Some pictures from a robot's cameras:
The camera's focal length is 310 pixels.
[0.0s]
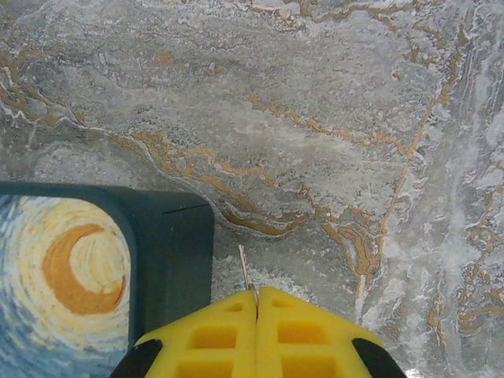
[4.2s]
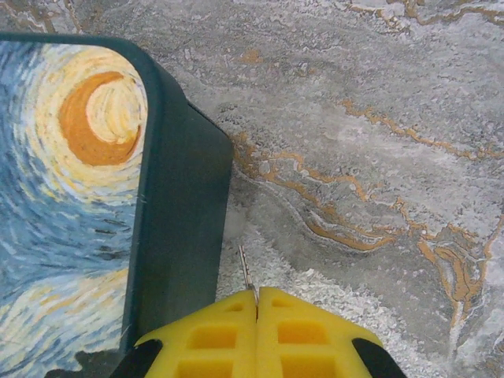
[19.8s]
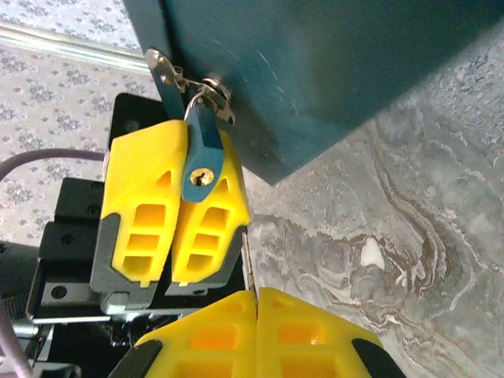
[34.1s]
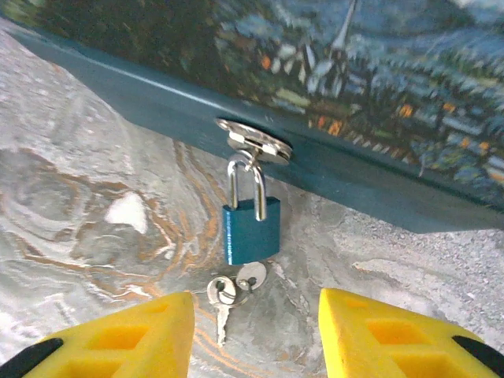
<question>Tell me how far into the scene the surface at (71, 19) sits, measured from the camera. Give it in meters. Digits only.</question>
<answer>0.082</answer>
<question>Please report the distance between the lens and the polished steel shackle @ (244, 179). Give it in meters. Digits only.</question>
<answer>0.149</answer>
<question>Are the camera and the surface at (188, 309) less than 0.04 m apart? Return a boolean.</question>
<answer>false</answer>
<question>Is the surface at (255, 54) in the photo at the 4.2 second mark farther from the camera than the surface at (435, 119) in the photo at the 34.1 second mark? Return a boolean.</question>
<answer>true</answer>
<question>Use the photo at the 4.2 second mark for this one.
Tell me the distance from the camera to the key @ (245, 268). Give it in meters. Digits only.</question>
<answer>0.133</answer>
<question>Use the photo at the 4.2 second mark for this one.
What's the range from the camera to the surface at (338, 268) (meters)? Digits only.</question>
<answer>0.127</answer>
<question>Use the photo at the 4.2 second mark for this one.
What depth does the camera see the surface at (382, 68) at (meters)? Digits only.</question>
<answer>0.127</answer>
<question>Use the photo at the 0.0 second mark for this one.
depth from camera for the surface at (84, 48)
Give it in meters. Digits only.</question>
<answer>0.146</answer>
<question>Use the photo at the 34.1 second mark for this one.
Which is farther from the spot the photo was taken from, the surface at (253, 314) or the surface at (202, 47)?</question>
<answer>surface at (253, 314)</answer>
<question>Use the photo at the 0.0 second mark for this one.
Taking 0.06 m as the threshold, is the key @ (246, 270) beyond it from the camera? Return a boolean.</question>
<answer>true</answer>
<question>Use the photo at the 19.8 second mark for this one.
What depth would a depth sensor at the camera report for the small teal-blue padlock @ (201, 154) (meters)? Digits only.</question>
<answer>0.094</answer>
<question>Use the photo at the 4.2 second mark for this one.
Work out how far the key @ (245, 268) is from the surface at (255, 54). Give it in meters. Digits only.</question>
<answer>0.094</answer>
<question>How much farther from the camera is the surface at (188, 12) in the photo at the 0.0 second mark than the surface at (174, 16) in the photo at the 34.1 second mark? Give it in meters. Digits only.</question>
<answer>0.060</answer>
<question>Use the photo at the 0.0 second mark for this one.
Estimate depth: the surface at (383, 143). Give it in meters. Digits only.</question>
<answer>0.132</answer>
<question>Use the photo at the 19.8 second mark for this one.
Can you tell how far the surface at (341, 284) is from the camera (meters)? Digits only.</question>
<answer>0.208</answer>
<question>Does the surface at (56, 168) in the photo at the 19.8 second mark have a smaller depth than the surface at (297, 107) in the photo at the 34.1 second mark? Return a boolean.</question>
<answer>false</answer>
